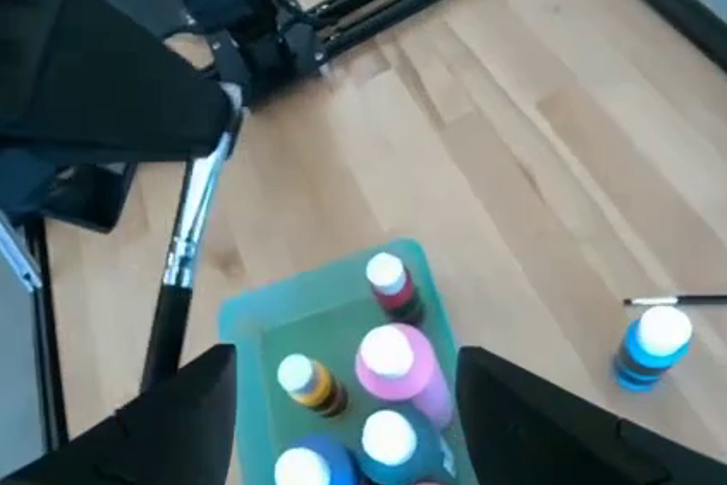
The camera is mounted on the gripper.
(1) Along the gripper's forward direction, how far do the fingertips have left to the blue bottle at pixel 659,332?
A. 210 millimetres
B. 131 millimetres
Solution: A
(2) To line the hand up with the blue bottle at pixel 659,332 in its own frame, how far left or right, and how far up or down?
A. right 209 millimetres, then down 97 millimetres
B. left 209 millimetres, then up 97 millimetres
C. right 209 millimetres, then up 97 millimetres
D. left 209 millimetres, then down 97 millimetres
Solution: A
